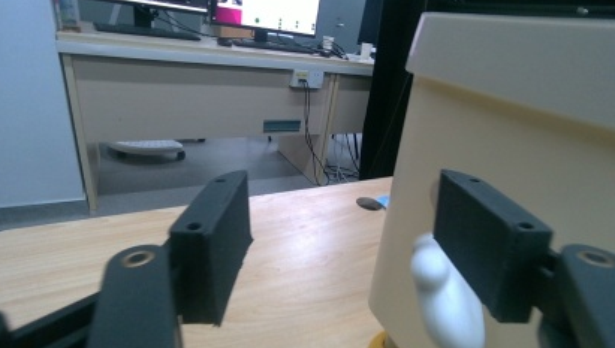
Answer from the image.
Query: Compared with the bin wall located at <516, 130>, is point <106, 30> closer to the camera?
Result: No.
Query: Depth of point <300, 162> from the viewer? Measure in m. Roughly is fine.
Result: 2.04
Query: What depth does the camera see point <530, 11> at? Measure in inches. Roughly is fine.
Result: 45
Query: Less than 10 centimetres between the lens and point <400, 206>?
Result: No.
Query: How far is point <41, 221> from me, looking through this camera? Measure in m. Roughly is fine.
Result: 1.30
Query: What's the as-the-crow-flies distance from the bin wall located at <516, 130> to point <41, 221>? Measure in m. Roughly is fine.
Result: 1.65
